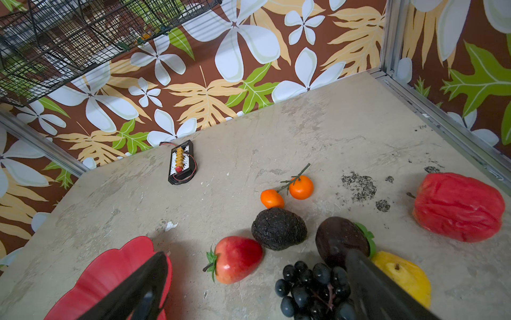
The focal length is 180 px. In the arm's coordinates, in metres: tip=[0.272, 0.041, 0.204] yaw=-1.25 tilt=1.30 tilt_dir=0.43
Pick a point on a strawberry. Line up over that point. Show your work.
Strawberry: pixel (235, 259)
Where the gripper would land: (302, 311)
Gap right in the image ≈ -0.085 m
Gap up in the image ≈ 0.061 m
Image right, in the arm's axes = (cos(yaw), sin(yaw)) = (cos(-1.25), sin(-1.25)) = (0.315, -0.949)
Image up, in the arm's axes = (-sin(yaw), cos(yaw)) = (0.949, 0.315)
Move = gap right · image right + gap up · image up = -0.085 · (0.315, -0.949) + 0.061 · (0.949, 0.315) = (0.031, 0.100) m
Goal = tip + move = (0.272, 0.041) + (0.031, 0.100) = (0.303, 0.141) m
Distance to move = √(0.031² + 0.100²) = 0.105 m
Already lined up (within 0.02 m)? 0.105 ≥ 0.02, so no
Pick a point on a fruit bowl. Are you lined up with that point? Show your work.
Fruit bowl: pixel (118, 262)
Where the gripper would land: (302, 311)
Gap right in the image ≈ -0.330 m
Gap up in the image ≈ 0.088 m
Image right, in the arm's axes = (cos(yaw), sin(yaw)) = (cos(-1.25), sin(-1.25)) = (0.315, -0.949)
Image up, in the arm's axes = (-sin(yaw), cos(yaw)) = (0.949, 0.315)
Move = gap right · image right + gap up · image up = -0.330 · (0.315, -0.949) + 0.088 · (0.949, 0.315) = (-0.020, 0.341) m
Goal = tip + move = (0.272, 0.041) + (-0.020, 0.341) = (0.252, 0.382) m
Distance to move = √((-0.020)² + 0.341²) = 0.342 m
Lined up (within 0.02 m)? 0.342 ≥ 0.02, so no
